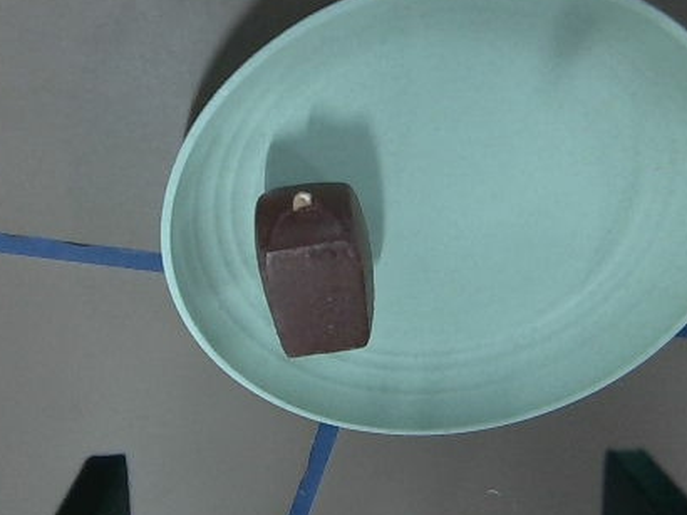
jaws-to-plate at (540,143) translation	right by 7 cm, up by 6 cm, forward by 11 cm
